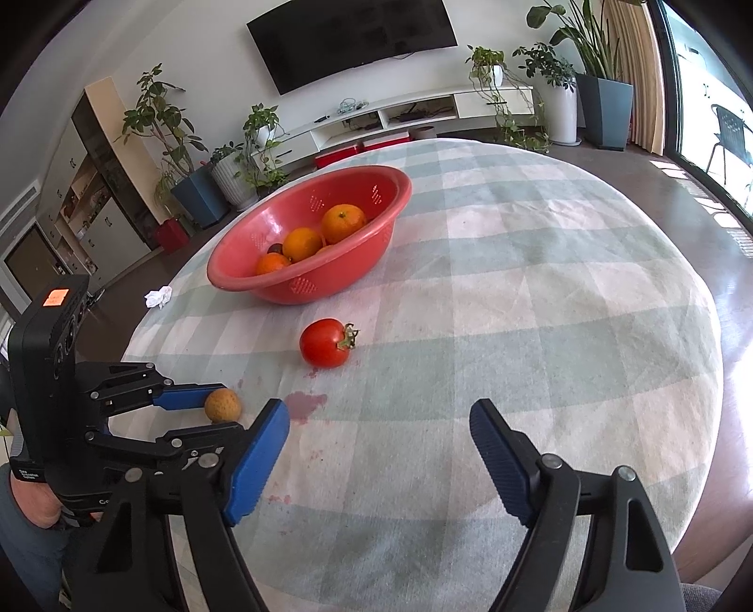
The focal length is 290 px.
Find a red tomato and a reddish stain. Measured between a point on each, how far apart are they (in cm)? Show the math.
Red tomato: pixel (325, 342), depth ≈ 17.2 cm
Reddish stain: pixel (301, 404), depth ≈ 17.7 cm
Difference in the image plane ≈ 4.4 cm
Depth difference = 17.7 - 17.2 = 0.5 cm
Distance = sqrt(difference in the image plane^2 + depth difference^2) = sqrt(4.4^2 + 0.5^2) = 4.4 cm
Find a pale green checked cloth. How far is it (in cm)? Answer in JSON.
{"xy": [521, 285], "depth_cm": 18.0}
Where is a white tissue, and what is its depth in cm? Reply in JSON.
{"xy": [155, 298], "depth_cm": 33.7}
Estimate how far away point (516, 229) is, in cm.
22.2
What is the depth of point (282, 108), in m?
1.665
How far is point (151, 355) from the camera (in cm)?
27.8
